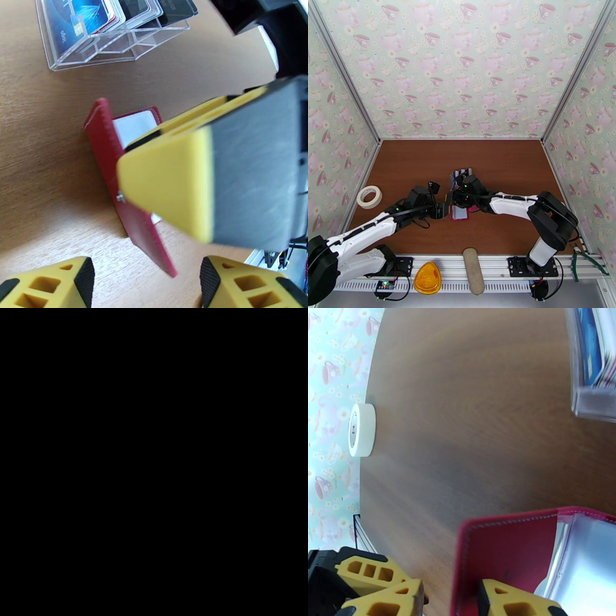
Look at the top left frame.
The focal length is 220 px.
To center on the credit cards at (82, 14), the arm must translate left.
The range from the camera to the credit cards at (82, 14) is 0.13 metres.
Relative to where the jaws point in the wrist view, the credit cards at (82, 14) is 0.12 metres up.
